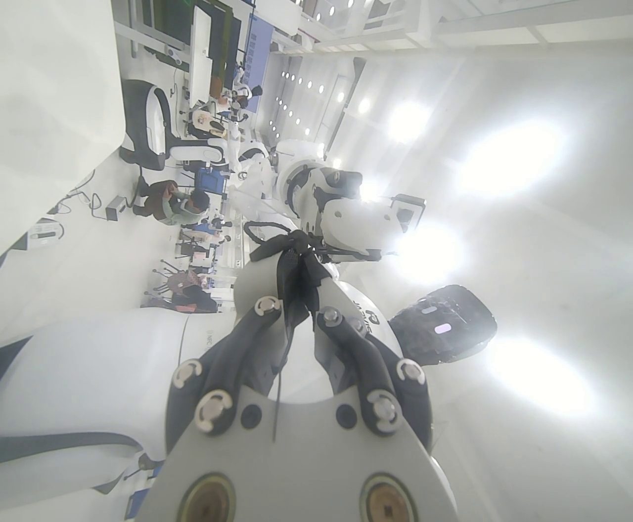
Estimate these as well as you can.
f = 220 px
Comparing the surface at [101, 80] and the surface at [472, 272], the more distant object is the surface at [472, 272].
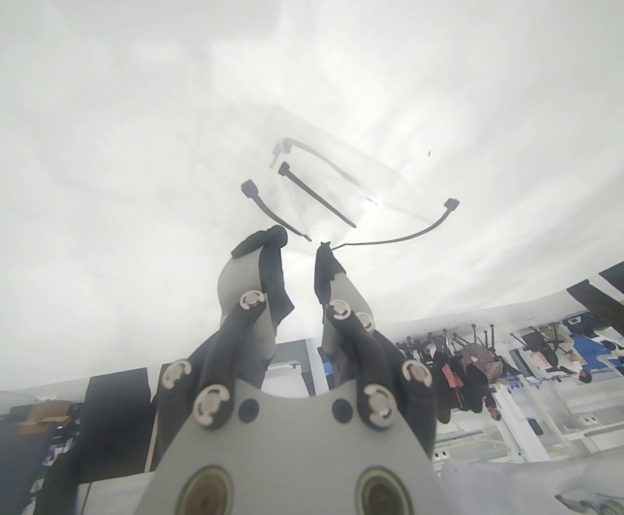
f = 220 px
Comparing the surface at [485, 451] and the surface at [197, 345], the more distant object is the surface at [485, 451].
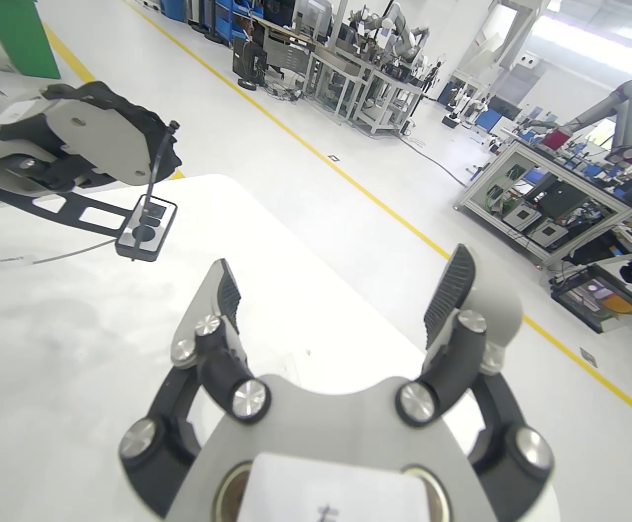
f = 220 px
Comparing the surface at [511, 369] and the surface at [514, 190], the more distant object is the surface at [514, 190].
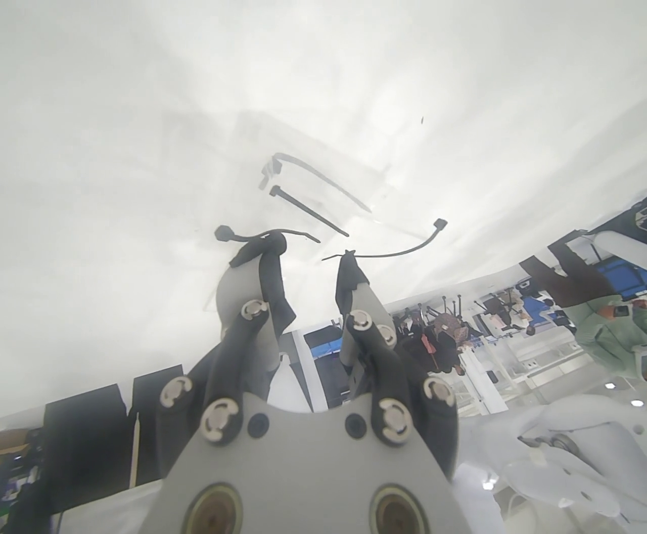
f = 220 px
Comparing the surface at [233, 219] and the surface at [454, 47], the more distant object is the surface at [233, 219].
